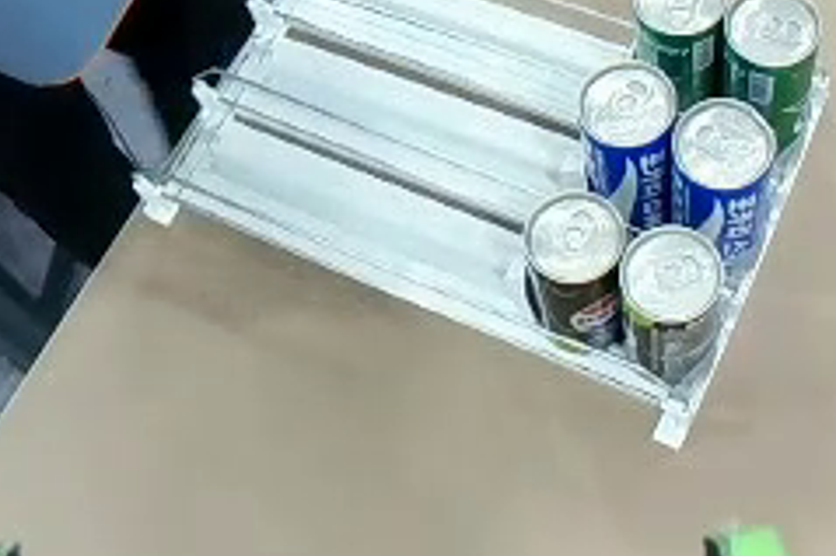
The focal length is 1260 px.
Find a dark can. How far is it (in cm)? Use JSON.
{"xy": [578, 232], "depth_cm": 63.2}
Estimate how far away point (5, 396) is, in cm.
180.8
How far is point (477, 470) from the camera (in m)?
0.71
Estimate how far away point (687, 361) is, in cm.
65.9
